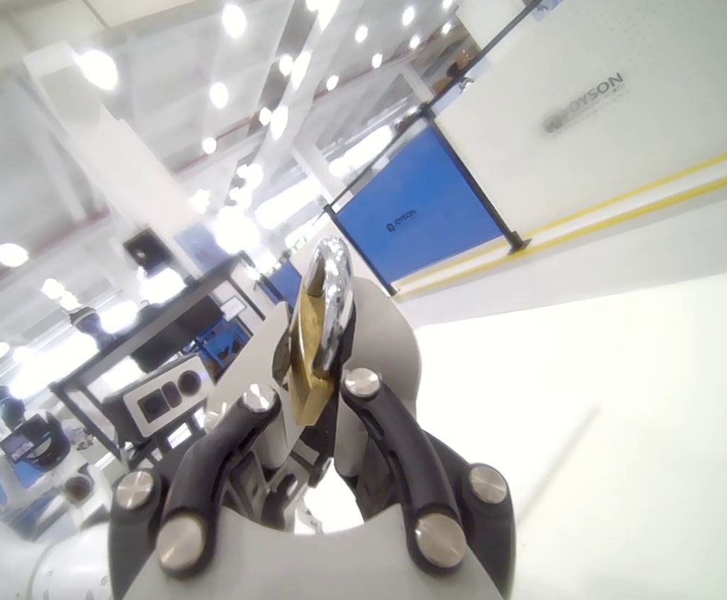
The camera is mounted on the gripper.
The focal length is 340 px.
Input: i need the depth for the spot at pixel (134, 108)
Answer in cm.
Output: 361.5 centimetres
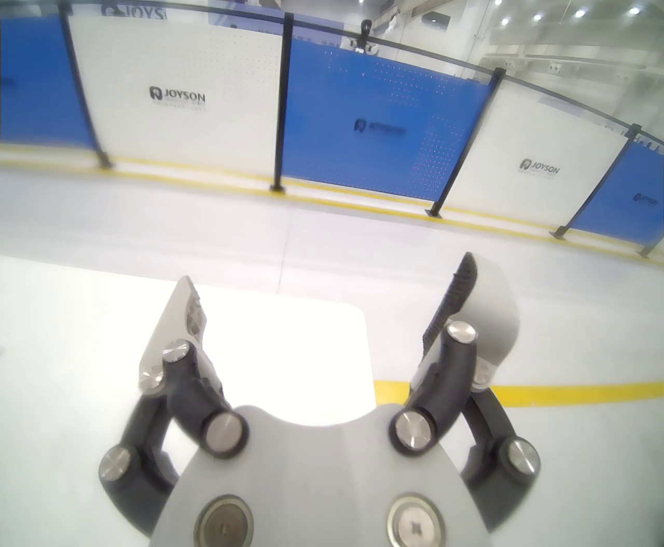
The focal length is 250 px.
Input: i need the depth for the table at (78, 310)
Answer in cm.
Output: 39.0 centimetres
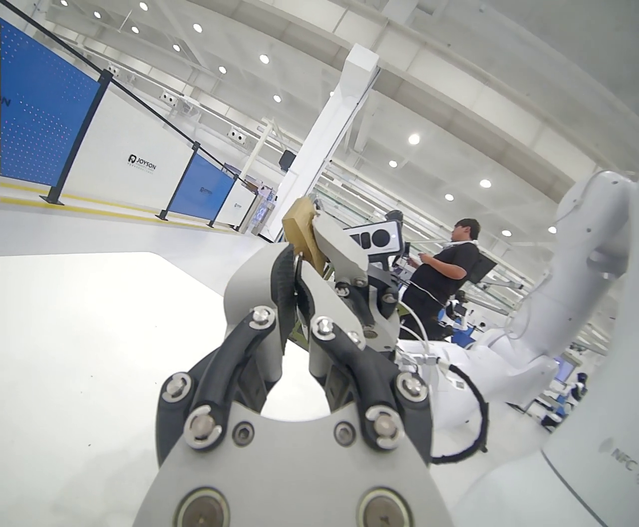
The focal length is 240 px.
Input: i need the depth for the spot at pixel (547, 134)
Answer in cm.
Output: 429.8 centimetres
